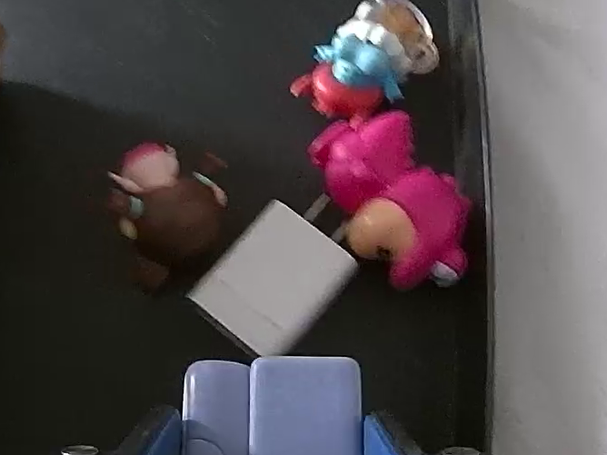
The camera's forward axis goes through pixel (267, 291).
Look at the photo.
Using the camera axes x forward, y left, z up, what are the x, y, z coordinates of the brown figurine in cm?

(22.8, 3.4, 1.6)

